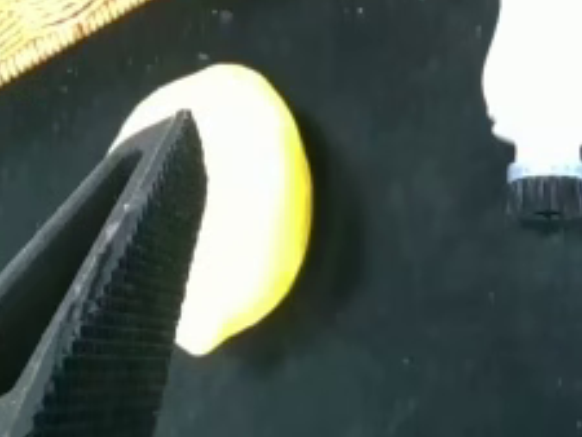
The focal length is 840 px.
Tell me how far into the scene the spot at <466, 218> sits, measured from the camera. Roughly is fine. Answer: About 29 cm
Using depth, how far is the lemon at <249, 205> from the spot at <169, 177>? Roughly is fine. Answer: About 14 cm
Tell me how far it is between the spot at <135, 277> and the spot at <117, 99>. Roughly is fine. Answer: About 23 cm
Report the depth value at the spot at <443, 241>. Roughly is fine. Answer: About 29 cm
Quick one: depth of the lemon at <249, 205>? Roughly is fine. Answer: About 25 cm
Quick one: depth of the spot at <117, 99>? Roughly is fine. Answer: About 32 cm
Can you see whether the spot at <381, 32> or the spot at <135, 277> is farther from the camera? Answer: The spot at <381, 32>
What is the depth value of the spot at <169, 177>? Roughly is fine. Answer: About 11 cm
